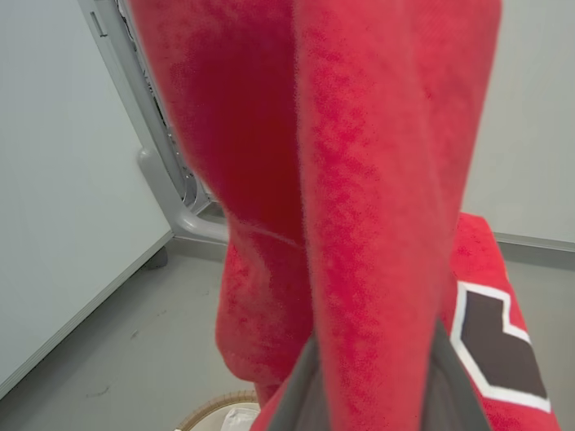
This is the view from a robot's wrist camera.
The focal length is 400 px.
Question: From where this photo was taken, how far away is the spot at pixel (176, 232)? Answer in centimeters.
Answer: About 83.9 centimeters

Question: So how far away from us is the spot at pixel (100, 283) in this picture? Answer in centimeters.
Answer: About 72.9 centimeters

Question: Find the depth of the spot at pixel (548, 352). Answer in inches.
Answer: About 21.0 inches

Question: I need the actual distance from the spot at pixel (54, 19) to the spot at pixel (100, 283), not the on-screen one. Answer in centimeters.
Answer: About 40.0 centimeters

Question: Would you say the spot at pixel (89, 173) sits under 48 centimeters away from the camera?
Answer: No

